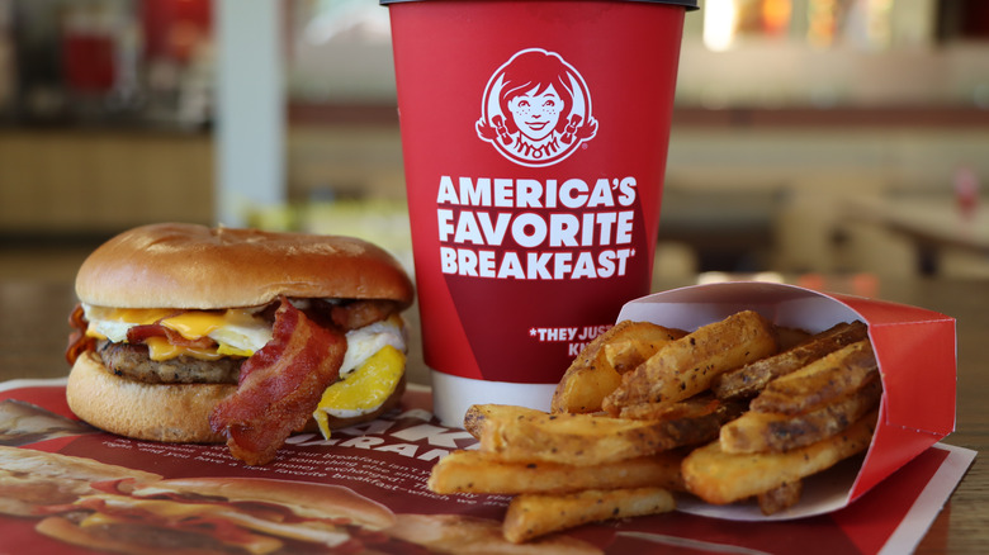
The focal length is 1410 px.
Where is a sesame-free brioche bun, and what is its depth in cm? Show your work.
Pixel: (165, 406)
Opposite edges: (66, 398), (396, 406)
Size in the image = sqrt((396 - 66)**2 + (406 - 398)**2) = 330 px
Physical size ~ 9.8 cm
Distance from the camera = focal length * physical size / size in the image = 1410 * 9.8 / 330 = 41.9 cm
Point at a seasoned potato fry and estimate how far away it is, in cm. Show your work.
Pixel: (549, 474)
Opposite edges: (430, 477), (678, 474)
Size in the image = sqrt((678 - 430)**2 + (477 - 474)**2) = 248 px
Physical size ~ 6.0 cm
Distance from the camera = focal length * physical size / size in the image = 1410 * 6.0 / 248 = 34.1 cm
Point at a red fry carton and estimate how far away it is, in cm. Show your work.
Pixel: (893, 347)
Opposite edges: (637, 299), (954, 428)
Size in the image = sqrt((954 - 637)**2 + (428 - 299)**2) = 342 px
Physical size ~ 9.1 cm
Distance from the camera = focal length * physical size / size in the image = 1410 * 9.1 / 342 = 37.5 cm
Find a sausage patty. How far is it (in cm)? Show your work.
Pixel: (166, 368)
Opposite edges: (96, 352), (239, 374)
Size in the image = sqrt((239 - 96)**2 + (374 - 352)**2) = 145 px
Physical size ~ 4.3 cm
Distance from the camera = focal length * physical size / size in the image = 1410 * 4.3 / 145 = 41.8 cm
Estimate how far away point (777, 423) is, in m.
0.33
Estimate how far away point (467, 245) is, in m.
0.41
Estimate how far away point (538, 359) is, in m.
0.42
